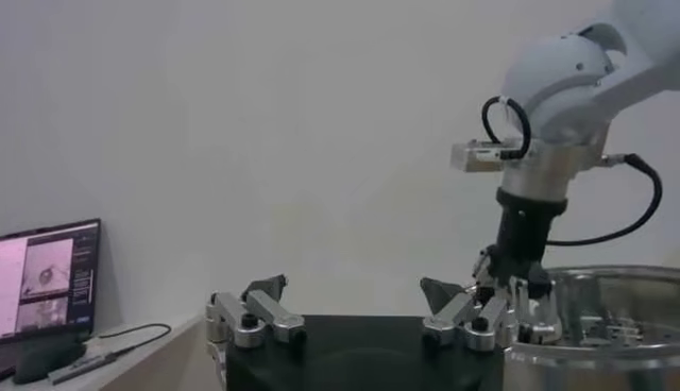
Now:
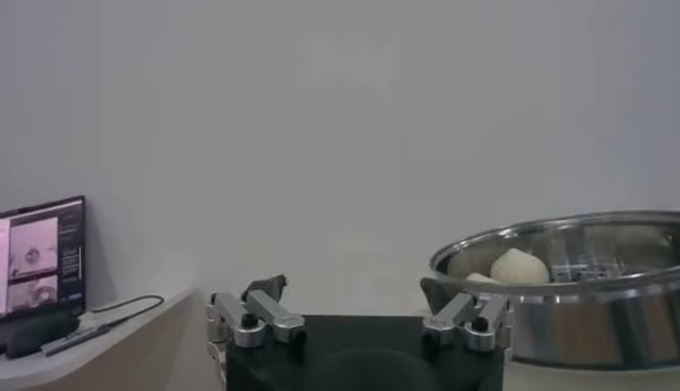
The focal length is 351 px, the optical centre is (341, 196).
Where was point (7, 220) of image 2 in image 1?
[25, 239]
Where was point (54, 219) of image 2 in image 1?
[70, 240]
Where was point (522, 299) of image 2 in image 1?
[534, 359]
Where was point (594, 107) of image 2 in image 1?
[607, 154]
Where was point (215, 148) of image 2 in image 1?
[230, 178]
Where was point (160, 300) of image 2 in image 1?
[168, 329]
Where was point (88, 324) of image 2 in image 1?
[95, 351]
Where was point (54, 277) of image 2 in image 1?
[65, 299]
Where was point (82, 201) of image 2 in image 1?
[98, 224]
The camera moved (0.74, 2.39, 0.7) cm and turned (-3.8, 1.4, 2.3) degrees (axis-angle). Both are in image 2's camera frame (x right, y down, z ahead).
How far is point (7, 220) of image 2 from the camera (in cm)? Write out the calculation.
Same point in image 1: (25, 239)
Lens distortion: small
Corrected for the turn = (25, 239) rotated by (3.8, -1.4, -2.3) degrees = (13, 229)
Parallax in y = 229 − 220 = 9 px, too small to triangulate
Depth by eye ≈ 79.9 cm
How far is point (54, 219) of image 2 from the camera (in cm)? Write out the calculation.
Same point in image 1: (70, 240)
Lens distortion: small
Corrected for the turn = (70, 240) rotated by (3.8, -1.4, -2.3) degrees = (60, 228)
Parallax in y = 228 − 219 = 9 px, too small to triangulate
Depth by eye ≈ 78.7 cm
